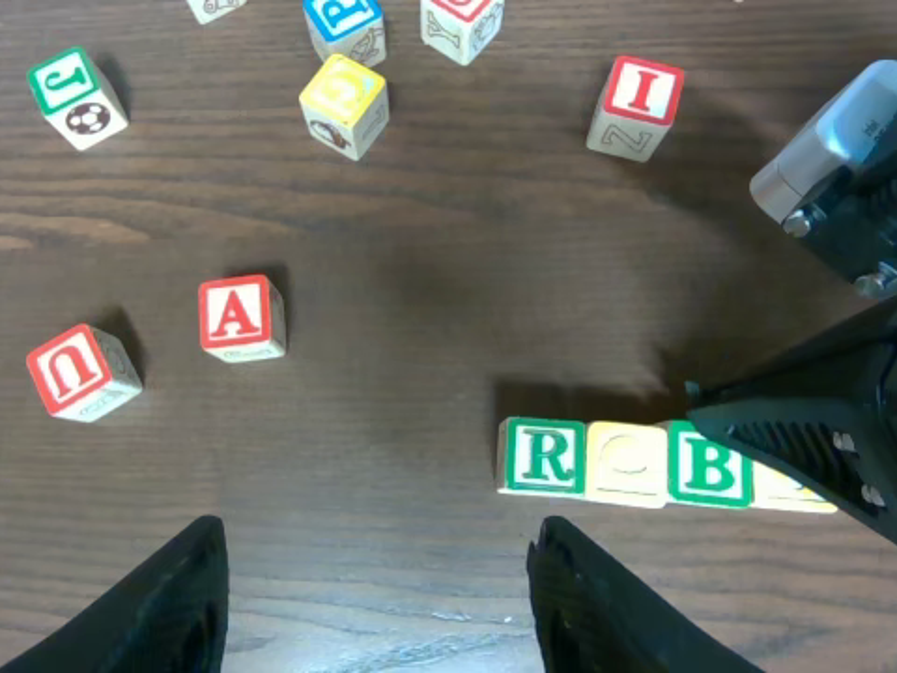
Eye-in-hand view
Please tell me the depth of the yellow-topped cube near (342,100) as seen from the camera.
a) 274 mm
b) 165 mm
a) 274 mm
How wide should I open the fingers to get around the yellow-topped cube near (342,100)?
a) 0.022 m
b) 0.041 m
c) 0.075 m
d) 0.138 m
b) 0.041 m
